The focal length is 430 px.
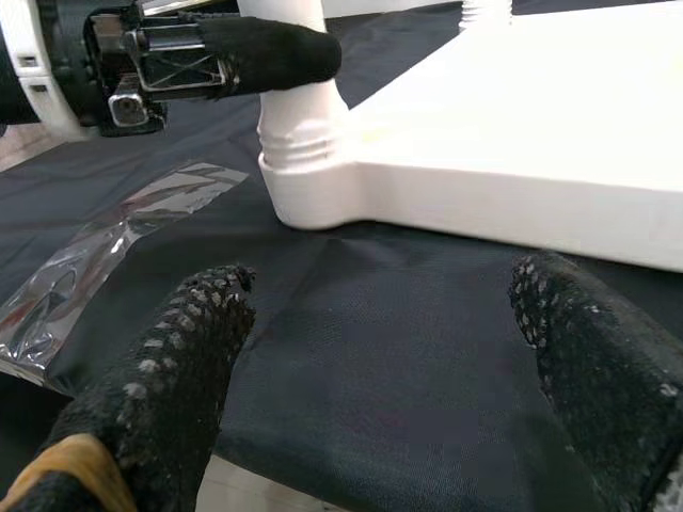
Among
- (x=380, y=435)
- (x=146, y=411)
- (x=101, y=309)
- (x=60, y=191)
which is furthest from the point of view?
(x=60, y=191)

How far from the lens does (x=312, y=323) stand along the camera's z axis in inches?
7.73

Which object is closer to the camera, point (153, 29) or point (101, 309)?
point (153, 29)

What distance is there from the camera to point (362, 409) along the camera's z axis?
0.160 metres

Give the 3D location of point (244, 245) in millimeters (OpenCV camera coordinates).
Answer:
(-55, -2, 252)

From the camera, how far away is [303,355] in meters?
0.183

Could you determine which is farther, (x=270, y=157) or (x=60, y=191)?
(x=60, y=191)

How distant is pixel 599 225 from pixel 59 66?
0.219 meters

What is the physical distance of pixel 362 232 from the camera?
24.6 centimetres

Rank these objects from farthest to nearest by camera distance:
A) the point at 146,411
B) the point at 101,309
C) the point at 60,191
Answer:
1. the point at 60,191
2. the point at 101,309
3. the point at 146,411

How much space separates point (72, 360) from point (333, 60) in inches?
7.34

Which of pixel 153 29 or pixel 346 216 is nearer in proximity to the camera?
pixel 153 29

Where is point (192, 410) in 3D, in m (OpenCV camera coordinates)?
(-0.024, 0.026, 0.070)

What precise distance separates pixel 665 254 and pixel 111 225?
1.041ft

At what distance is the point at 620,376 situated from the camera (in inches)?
2.54

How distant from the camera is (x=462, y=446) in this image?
0.143 m

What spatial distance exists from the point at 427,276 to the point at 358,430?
0.084 meters

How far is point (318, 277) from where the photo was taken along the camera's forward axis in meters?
0.221

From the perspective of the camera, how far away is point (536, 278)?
90 mm

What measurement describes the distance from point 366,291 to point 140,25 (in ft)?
0.471

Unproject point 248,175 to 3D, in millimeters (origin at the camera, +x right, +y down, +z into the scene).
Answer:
(-70, -56, 332)

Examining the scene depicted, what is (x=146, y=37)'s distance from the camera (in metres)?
0.159

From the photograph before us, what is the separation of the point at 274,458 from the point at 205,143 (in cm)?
32.2
